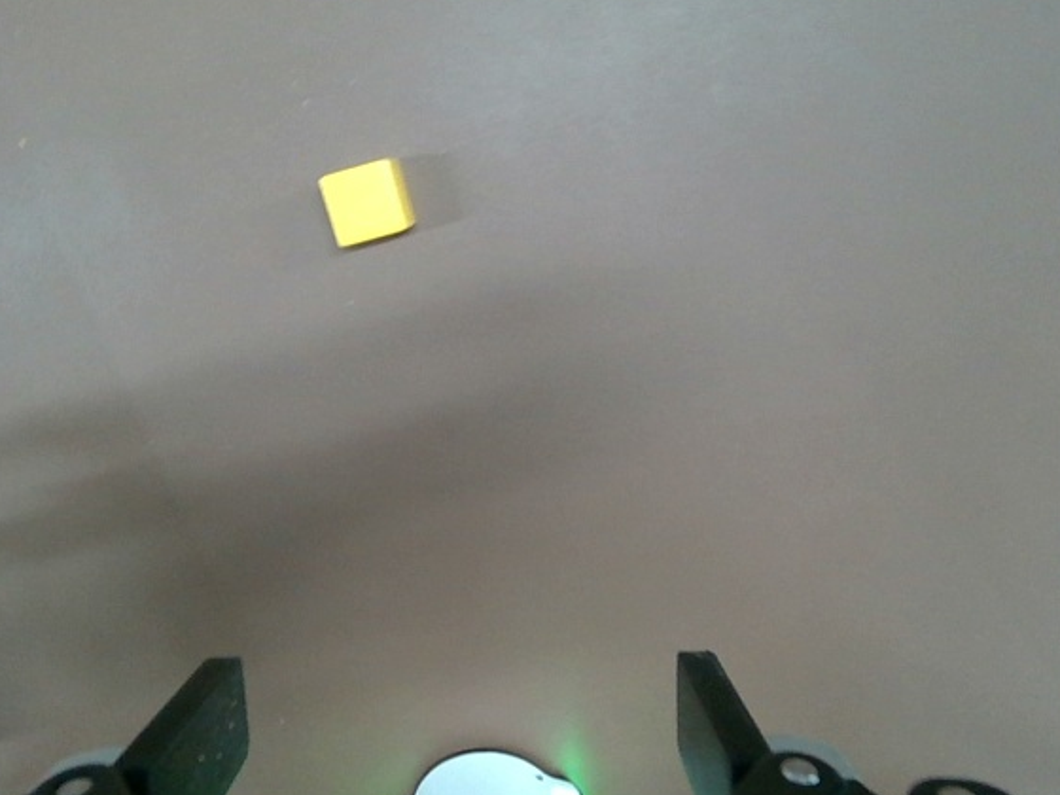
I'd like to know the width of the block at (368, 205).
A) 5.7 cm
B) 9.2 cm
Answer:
A)
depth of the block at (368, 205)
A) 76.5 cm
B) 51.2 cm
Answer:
B)
